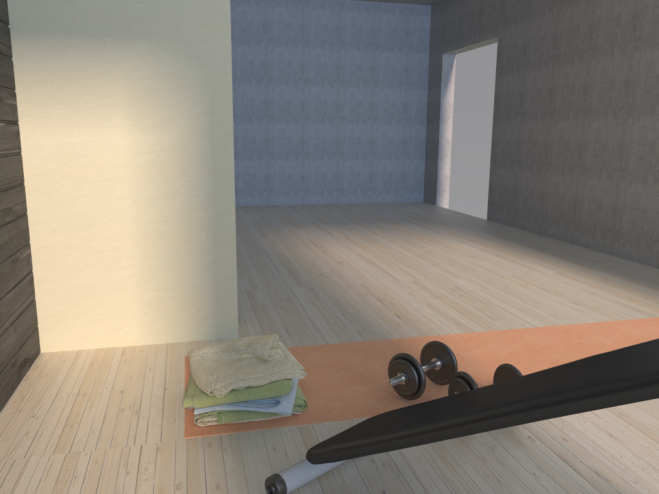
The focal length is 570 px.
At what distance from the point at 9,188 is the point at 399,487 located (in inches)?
71.6

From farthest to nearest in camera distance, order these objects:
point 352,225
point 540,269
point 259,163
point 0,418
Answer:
point 259,163 > point 352,225 > point 540,269 > point 0,418

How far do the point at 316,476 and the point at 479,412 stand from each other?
0.67 meters

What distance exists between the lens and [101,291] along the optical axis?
8.44 feet

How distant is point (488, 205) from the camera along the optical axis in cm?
668

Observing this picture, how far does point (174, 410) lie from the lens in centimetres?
204

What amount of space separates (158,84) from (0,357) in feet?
4.12

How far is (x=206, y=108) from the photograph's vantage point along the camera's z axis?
2534mm

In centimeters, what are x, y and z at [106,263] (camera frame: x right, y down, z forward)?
(-100, 7, 256)

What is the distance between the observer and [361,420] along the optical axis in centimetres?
198

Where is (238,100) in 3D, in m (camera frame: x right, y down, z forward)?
(-1.22, -1.96, 7.62)

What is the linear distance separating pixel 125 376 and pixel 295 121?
236 inches

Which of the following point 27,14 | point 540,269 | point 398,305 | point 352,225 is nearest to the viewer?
point 27,14

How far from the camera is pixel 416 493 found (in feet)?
5.17

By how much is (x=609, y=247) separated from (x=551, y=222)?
804 millimetres

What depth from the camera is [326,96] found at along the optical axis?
789cm

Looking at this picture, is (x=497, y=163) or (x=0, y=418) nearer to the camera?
(x=0, y=418)

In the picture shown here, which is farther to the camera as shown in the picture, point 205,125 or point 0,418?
point 205,125

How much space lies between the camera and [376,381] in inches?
90.0

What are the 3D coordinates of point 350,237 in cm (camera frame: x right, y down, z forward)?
(20, -9, 550)

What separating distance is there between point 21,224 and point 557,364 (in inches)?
92.0

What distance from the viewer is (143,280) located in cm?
261

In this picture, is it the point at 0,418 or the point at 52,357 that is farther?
the point at 52,357
